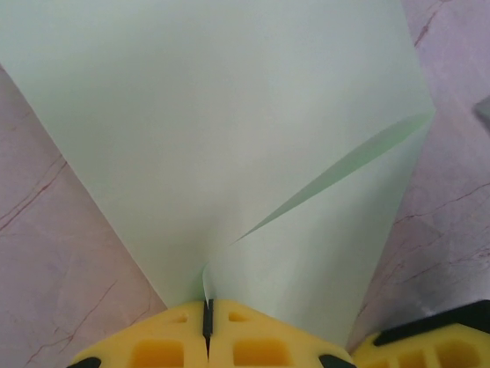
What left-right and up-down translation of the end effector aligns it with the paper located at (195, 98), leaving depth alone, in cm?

0 left / 6 up

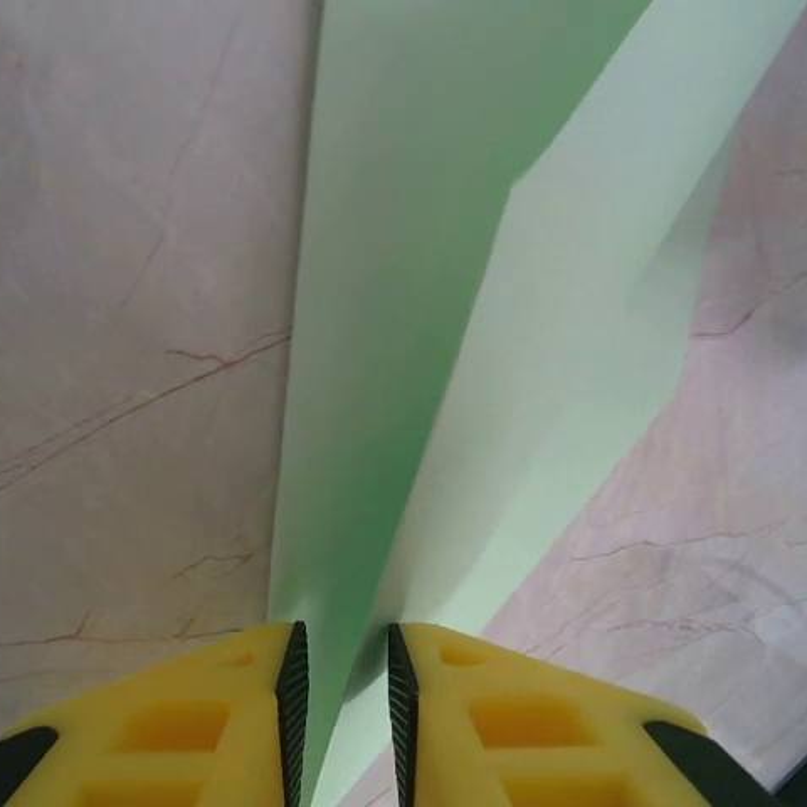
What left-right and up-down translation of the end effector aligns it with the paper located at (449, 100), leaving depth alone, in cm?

1 right / 7 up

